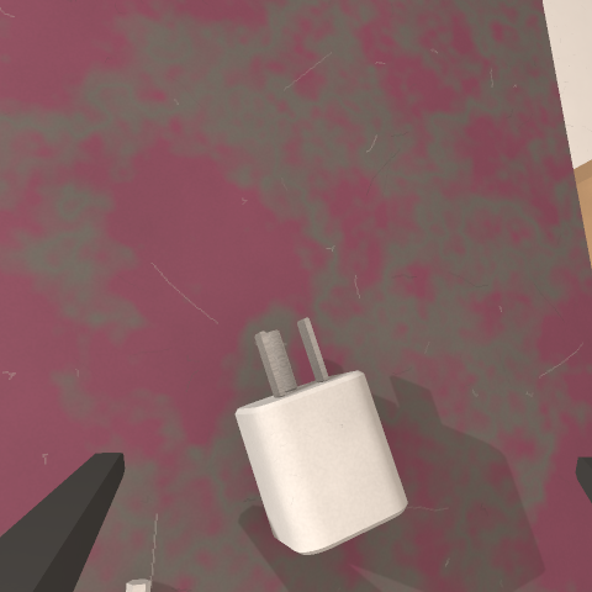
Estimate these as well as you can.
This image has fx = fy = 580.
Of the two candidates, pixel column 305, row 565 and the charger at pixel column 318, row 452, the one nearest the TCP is the charger at pixel column 318, row 452.
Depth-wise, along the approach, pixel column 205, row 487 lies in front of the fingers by 2.0 centimetres.
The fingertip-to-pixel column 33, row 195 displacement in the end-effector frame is 8.7 centimetres to the left, 5.6 centimetres up and 4.6 centimetres forward.
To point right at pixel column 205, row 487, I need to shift 3.9 centimetres to the left and 2.2 centimetres down.
